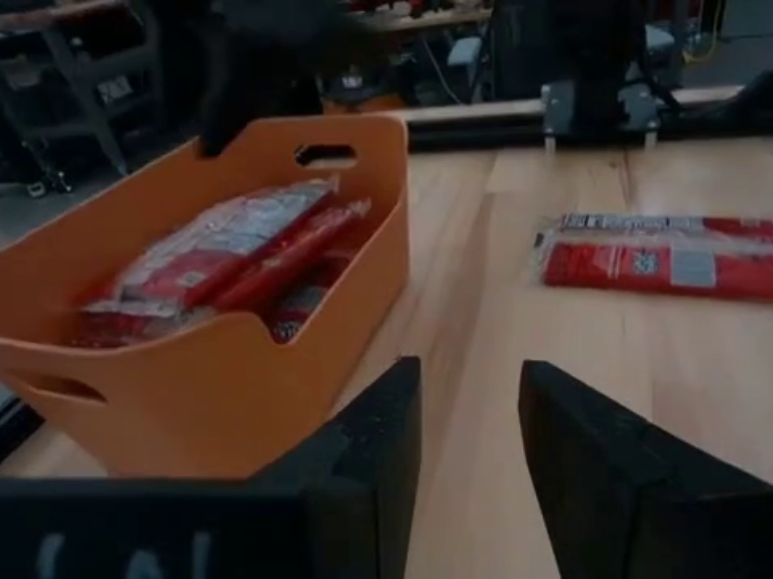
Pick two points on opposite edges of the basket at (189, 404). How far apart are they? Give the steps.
Real size: about 24.2 cm
Edge pixels: (38, 411), (407, 202)
Apparent size = sqrt((407 - 38)^2 + (411 - 202)^2) = 424 px
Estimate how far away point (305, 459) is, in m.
0.064
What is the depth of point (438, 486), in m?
0.262
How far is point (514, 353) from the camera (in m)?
0.333
